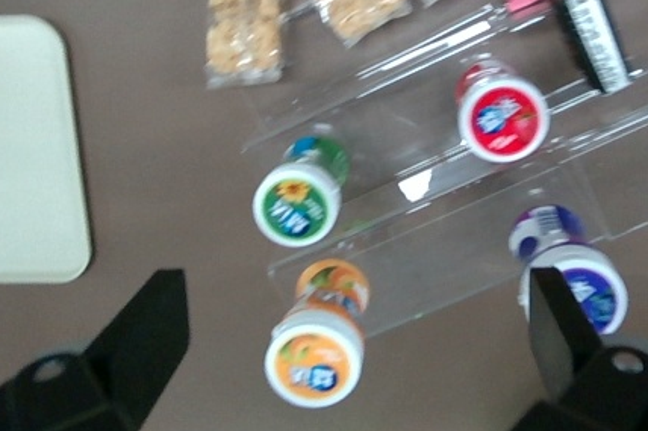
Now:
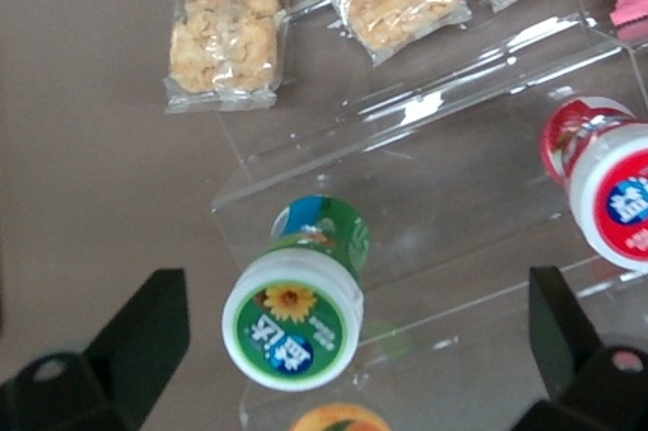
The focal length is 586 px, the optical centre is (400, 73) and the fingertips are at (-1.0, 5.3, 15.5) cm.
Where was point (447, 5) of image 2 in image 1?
[393, 4]
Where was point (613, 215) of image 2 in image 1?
[481, 128]
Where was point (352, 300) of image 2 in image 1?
[330, 190]
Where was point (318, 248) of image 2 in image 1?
[310, 161]
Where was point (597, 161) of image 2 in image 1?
[469, 96]
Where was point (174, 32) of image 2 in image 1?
[209, 33]
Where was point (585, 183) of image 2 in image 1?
[462, 110]
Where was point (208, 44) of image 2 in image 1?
[232, 40]
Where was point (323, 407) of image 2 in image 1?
[319, 261]
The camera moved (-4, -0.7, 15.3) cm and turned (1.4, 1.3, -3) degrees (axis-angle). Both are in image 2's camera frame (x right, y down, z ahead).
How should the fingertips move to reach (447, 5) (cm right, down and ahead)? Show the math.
Same point in image 1: (393, 4)
Lens distortion: small
With the camera's turn undone = (393, 4) rotated by (-1.4, -1.3, 3) degrees = (383, 18)
Disparity in x = 383 - 447 = -64 px
Pixels from centre = 383 - 400 = -17 px
Depth = (focal length × move right - pixels from centre × move ahead) / disparity = (586 × (-4) - (-17) × 15.3) / (-64) = (-2344 - (-260.1)) / (-64) = -2083.9 / (-64) = 32.6 cm
Right of the camera = (x - centre x) × depth / focal length = (447 - 400) × 32.6 / 586 = 2.6 cm
Down from the camera = (y - centre y) × depth / focal length = (5 - 73) × 32.6 / 586 = -3.8 cm
From the fingertips = (right, down, depth) - fingertips = (2.6, -3.8, 32.6) - (-1.0, 5.3, 15.5) = (3.6, -9.1, 17.1) cm
Between the fingers? no
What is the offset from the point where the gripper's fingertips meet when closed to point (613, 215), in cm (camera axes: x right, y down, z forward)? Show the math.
Same point in image 1: (481, 128)
Lens distortion: small
With the camera's turn undone = (481, 128) rotated by (-1.4, -1.3, 3) degrees = (464, 146)
Disparity in x = 464 - 613 = -149 px
Pixels from centre = 464 - 400 = 64 px
Depth = (focal length × move right - pixels from centre × move ahead) / disparity = (586 × (-4) - 64 × 15.3) / (-149) = (-2344 - 979.2) / (-149) = -3323.2 / (-149) = 22.3 cm
Right of the camera = (x - centre x) × depth / focal length = (613 - 400) × 22.3 / 586 = 8.1 cm
Down from the camera = (y - centre y) × depth / focal length = (215 - 73) × 22.3 / 586 = 5.4 cm
From the fingertips = (right, down, depth) - fingertips = (8.1, 5.4, 22.3) - (-1.0, 5.3, 15.5) = (9.1, 0.1, 6.8) cm
Between the fingers? no
